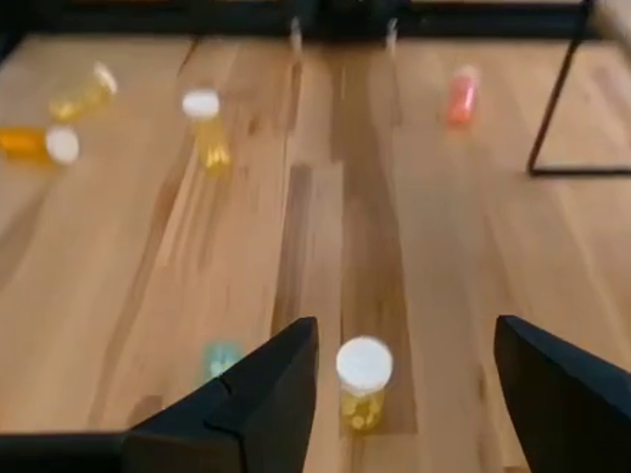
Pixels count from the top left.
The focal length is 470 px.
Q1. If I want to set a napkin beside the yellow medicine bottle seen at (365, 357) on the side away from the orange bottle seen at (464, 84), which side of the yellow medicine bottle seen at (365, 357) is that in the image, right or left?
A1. left

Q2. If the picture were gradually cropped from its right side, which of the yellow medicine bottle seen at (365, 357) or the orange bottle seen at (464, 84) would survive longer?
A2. the yellow medicine bottle

